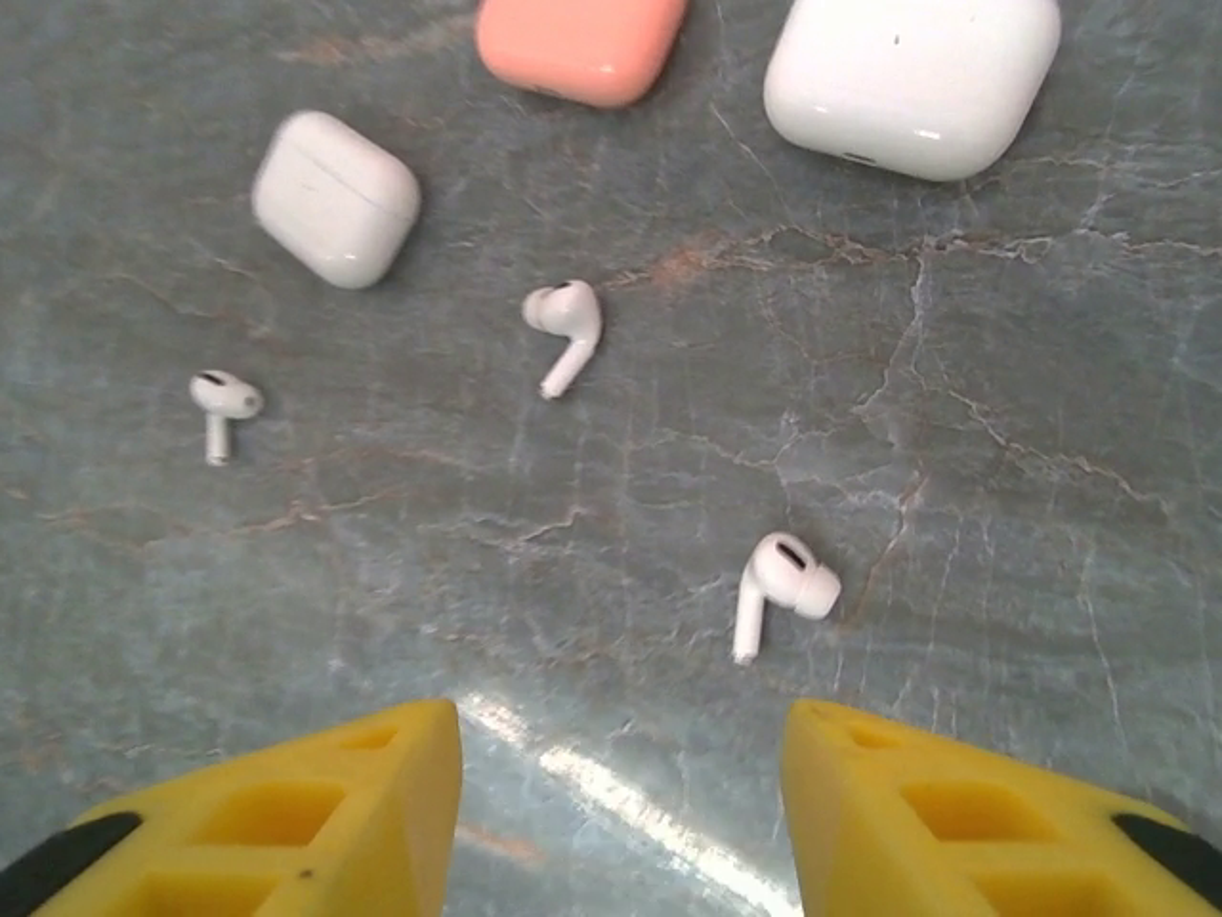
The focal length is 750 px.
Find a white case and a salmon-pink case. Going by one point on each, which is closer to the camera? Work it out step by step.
White case: pixel (913, 86), depth ≈ 16.2 cm
Salmon-pink case: pixel (596, 52), depth ≈ 19.6 cm
Depths: 16.2 < 19.6
Closer: white case
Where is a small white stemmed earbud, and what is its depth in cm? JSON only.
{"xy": [226, 400], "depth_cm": 25.5}
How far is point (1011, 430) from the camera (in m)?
0.166
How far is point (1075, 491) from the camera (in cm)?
16.0
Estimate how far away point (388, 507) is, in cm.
23.6
